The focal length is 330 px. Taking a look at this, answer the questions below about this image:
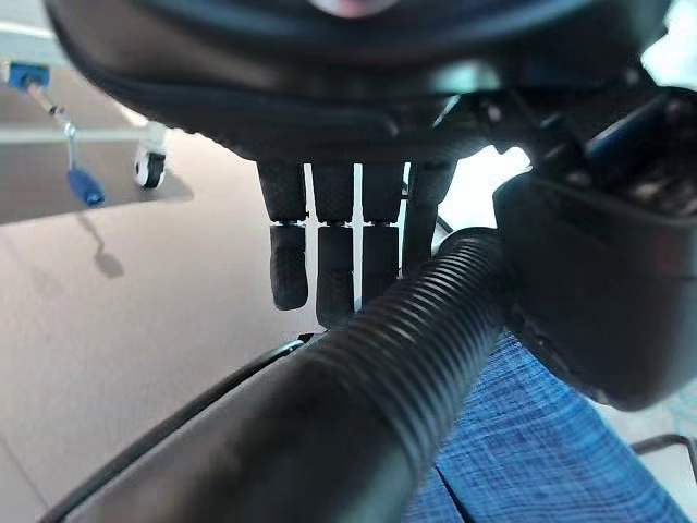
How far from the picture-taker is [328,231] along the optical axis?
0.14m

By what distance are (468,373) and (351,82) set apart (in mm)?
58

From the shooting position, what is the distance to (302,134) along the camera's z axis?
0.227 feet

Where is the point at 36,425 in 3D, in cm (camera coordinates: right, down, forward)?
(-51.8, 24.1, 51.6)

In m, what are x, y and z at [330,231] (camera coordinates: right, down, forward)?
(-0.014, -0.017, 0.137)

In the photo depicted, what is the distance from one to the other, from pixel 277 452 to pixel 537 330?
5.5 centimetres

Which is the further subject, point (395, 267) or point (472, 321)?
point (395, 267)

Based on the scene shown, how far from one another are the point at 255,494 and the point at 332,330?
1.26 inches

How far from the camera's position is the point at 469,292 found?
2.92 inches

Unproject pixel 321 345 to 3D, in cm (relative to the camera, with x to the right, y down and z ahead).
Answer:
(-0.8, 1.4, 6.5)

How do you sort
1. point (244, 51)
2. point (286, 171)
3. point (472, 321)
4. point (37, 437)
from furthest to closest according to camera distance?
point (37, 437) > point (286, 171) > point (472, 321) > point (244, 51)

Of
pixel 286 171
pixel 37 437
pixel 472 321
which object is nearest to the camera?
pixel 472 321

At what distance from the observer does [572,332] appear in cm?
6.3

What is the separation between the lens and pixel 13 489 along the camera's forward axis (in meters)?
0.46

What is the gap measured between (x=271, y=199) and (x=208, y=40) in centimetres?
8.2

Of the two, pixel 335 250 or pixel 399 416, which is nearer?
pixel 399 416

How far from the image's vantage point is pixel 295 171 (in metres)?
0.12

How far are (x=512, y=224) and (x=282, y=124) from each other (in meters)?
0.05

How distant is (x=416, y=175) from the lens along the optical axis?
4.80 inches

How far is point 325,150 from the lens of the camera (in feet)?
0.26

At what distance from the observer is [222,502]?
0.04m

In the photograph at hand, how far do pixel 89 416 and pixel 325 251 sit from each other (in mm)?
667

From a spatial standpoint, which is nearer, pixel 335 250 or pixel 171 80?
pixel 171 80
